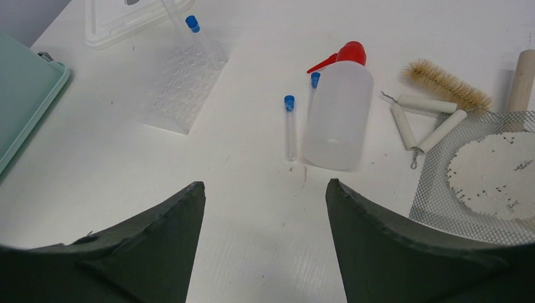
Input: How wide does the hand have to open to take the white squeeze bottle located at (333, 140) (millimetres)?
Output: 54 millimetres
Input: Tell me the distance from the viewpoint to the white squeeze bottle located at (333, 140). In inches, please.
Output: 9.8 inches
